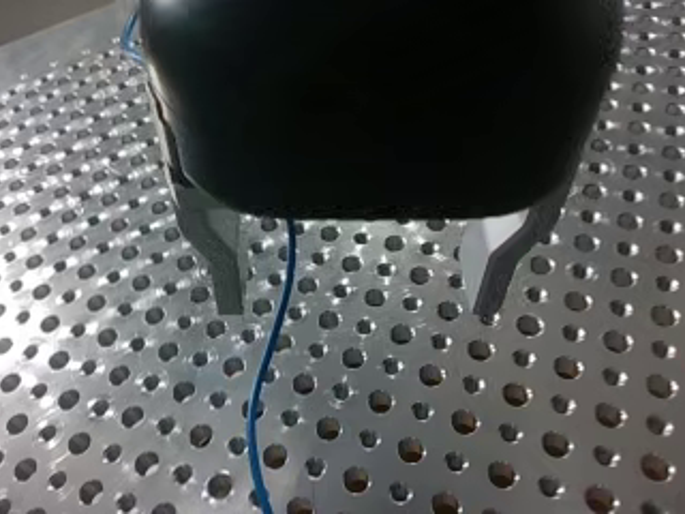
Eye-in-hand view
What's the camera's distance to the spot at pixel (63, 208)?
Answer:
30.9 cm
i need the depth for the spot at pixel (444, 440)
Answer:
21.2 cm
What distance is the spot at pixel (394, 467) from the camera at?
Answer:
20.8 cm
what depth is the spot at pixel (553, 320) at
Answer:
23.5 cm
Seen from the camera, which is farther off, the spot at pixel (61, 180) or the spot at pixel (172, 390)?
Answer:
the spot at pixel (61, 180)
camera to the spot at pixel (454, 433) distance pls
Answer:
21.3 cm
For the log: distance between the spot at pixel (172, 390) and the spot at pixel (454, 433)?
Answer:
10.2 cm
